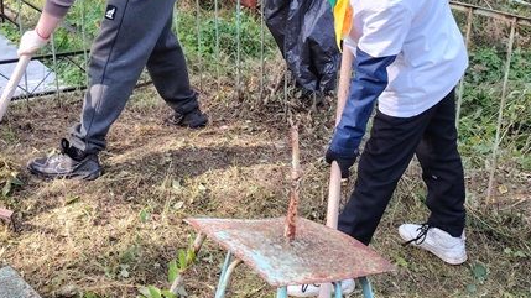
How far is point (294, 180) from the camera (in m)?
1.437
